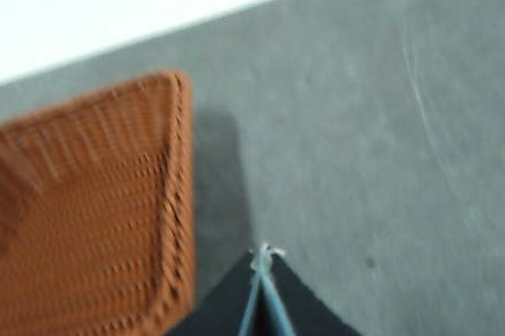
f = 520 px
Along the gripper's pointing direction, would the brown wicker basket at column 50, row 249 lie beyond a 42 cm advance?
no
State whether the brown wicker basket appears left or right of the gripper.
left
